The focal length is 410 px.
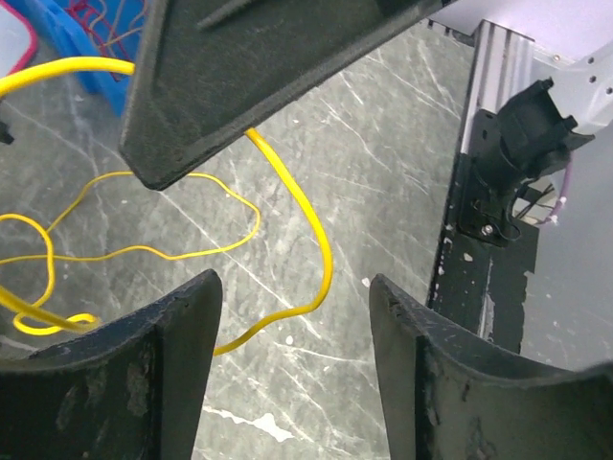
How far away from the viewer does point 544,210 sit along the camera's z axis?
534 millimetres

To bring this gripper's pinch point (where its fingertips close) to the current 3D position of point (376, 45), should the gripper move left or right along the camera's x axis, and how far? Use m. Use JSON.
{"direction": "right", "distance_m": 0.021}

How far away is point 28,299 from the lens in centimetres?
38.7

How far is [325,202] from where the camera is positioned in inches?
19.13

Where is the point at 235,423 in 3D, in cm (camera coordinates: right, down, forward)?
(-6.6, 18.0, 38.3)

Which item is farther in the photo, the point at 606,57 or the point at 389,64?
the point at 389,64

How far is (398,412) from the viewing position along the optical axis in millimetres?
100

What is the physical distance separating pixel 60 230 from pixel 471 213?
46.3 centimetres

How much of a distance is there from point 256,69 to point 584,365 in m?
0.542

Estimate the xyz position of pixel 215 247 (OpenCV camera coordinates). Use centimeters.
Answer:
(-9.7, 1.9, 44.0)

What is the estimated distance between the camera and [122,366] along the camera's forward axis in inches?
2.86

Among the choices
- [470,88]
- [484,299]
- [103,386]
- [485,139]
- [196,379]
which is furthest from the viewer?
[470,88]

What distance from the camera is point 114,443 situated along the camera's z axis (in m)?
0.069

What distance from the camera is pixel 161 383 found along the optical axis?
0.295 feet

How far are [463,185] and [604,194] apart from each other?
0.743ft

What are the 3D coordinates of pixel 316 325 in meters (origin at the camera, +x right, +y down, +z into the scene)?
(0.011, 0.099, 0.431)

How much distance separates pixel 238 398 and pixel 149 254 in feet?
0.554

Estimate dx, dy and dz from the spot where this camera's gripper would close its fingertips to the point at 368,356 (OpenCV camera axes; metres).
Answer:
(0.069, 0.113, 0.281)

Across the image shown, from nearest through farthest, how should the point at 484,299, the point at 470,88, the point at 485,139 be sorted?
the point at 484,299 → the point at 485,139 → the point at 470,88

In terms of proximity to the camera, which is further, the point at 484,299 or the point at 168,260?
the point at 484,299

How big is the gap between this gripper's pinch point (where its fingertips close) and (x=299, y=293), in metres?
0.295

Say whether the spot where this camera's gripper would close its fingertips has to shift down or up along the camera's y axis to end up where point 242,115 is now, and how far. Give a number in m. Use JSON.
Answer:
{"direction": "up", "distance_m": 0.044}

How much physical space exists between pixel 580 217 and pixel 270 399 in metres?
0.471

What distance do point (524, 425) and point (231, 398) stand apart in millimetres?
381

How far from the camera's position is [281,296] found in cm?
43.5

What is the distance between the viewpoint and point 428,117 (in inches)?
22.30
